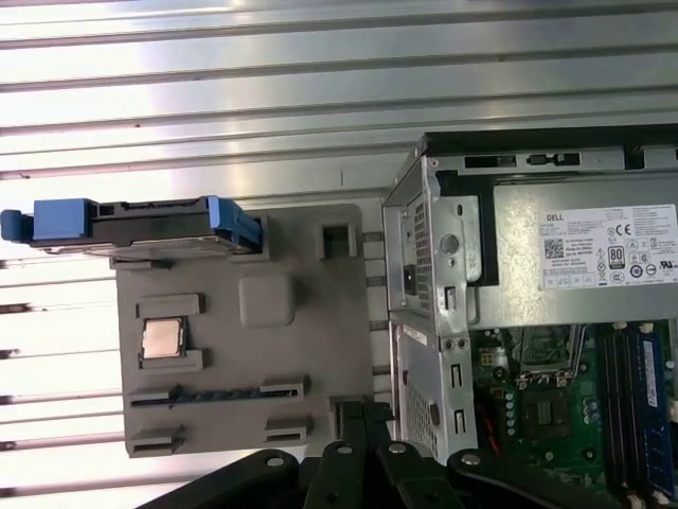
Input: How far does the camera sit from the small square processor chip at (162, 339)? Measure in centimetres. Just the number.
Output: 35.4
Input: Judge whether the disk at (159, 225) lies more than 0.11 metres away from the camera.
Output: Yep.
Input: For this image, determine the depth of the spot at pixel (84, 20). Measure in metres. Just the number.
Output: 0.383
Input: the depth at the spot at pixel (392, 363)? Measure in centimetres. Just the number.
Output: 36.1
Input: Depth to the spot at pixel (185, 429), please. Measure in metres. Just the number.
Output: 0.360
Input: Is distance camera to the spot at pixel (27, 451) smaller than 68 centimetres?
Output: Yep.
